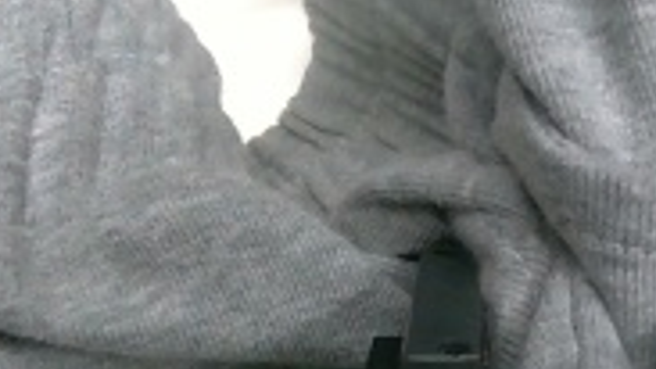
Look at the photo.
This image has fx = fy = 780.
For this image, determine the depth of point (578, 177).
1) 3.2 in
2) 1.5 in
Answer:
1
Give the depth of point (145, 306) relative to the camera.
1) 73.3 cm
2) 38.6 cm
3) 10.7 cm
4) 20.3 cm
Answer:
3
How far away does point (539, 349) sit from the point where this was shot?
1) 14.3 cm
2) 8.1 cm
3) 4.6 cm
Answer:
2
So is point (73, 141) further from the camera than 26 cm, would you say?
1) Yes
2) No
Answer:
2
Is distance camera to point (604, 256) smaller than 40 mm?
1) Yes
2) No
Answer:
2
